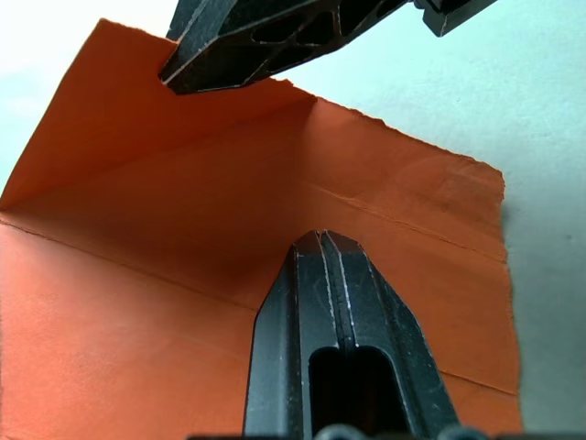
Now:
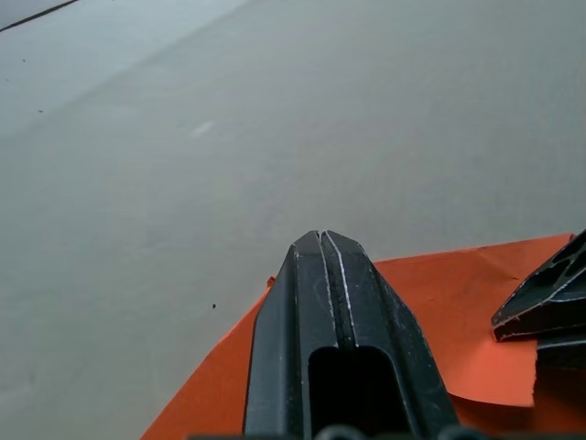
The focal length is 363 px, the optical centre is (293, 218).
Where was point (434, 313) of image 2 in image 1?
hidden
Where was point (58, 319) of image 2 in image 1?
out of view
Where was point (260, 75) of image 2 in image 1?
hidden
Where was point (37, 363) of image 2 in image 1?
out of view
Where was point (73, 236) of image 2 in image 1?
out of view
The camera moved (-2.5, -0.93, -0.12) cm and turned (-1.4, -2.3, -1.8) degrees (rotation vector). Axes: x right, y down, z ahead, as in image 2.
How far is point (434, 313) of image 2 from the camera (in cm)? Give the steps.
In image 1: hidden, so can't triangulate
Depth by eye ≈ 9.9 cm
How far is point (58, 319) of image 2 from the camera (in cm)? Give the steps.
In image 1: out of view, so can't triangulate
Depth by eye ≈ 9.1 cm
